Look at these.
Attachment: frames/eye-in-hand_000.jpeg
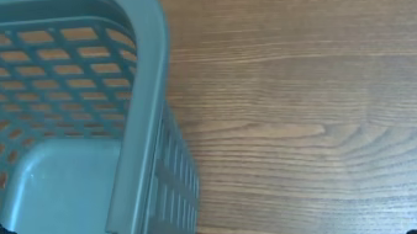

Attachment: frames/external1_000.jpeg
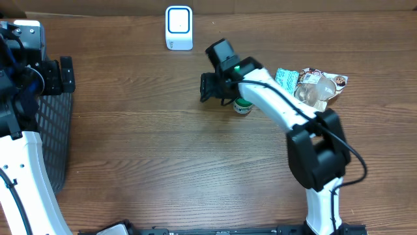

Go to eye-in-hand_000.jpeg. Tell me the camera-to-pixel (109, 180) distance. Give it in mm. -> 469 millimeters
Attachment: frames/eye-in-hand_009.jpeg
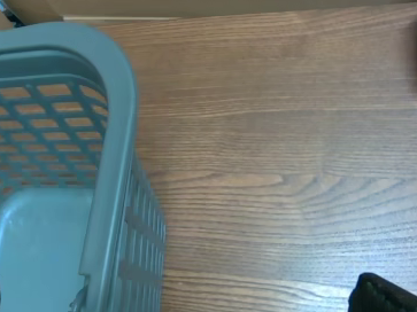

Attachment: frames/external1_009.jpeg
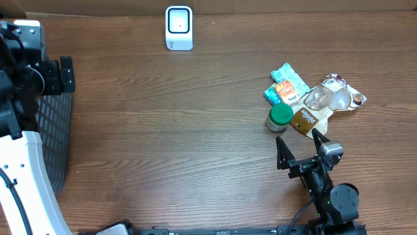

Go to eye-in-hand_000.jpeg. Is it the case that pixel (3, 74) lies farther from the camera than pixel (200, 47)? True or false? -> false
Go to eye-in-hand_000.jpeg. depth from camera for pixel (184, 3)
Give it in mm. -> 562 millimeters
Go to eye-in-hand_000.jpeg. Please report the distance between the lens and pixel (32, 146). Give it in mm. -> 482 millimeters
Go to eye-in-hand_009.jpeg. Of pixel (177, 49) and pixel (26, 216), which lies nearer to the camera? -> pixel (26, 216)
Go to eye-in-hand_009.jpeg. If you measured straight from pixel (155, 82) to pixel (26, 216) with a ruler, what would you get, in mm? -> 260 millimeters
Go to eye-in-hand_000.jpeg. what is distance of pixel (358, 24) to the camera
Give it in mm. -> 492 millimeters
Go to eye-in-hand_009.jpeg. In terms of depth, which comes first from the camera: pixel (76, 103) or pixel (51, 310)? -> pixel (76, 103)
